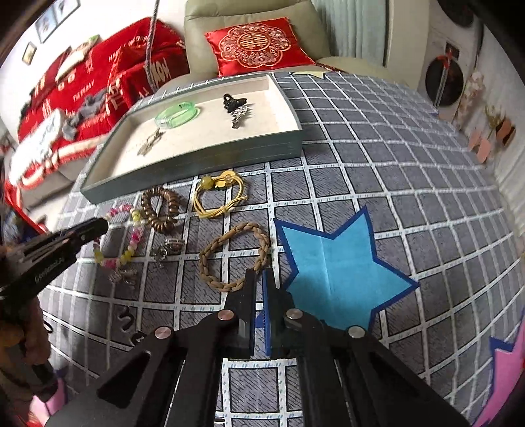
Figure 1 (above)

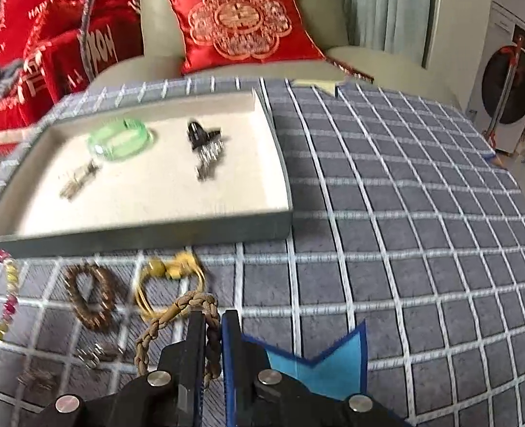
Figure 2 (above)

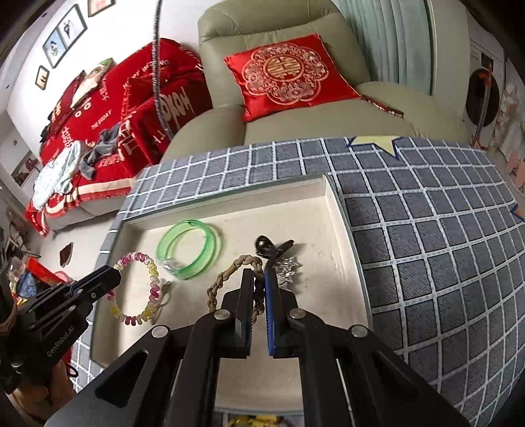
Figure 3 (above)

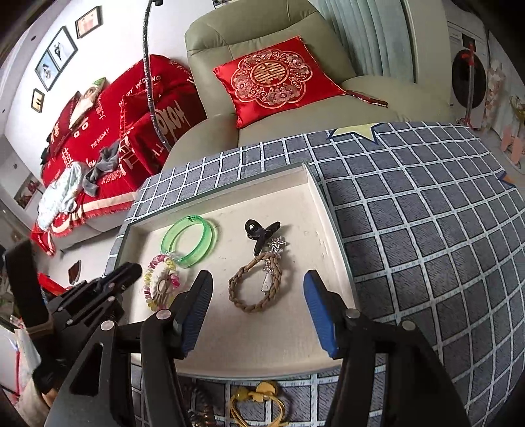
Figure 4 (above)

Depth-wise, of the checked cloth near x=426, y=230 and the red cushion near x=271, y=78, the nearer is the checked cloth.
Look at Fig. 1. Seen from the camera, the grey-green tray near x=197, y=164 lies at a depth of 197 mm.
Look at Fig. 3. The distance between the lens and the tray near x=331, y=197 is 193 mm.
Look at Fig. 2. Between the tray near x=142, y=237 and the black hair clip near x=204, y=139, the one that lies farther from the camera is the black hair clip.
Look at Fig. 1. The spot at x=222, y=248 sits 164 mm from the camera.
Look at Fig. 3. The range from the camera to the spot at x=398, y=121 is 397 mm.
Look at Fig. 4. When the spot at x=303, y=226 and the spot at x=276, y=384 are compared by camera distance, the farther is the spot at x=303, y=226.
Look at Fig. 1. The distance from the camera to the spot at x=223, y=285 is 146 mm.
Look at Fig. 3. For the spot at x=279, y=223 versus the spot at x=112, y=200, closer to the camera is the spot at x=279, y=223.
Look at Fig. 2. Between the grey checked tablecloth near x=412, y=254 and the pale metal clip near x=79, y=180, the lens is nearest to the grey checked tablecloth.
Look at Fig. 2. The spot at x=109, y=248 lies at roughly 212 mm from the camera.
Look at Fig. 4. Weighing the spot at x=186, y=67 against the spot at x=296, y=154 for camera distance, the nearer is the spot at x=296, y=154.
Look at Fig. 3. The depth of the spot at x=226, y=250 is 214 mm.
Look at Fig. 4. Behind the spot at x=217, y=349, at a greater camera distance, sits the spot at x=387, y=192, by 38 mm.
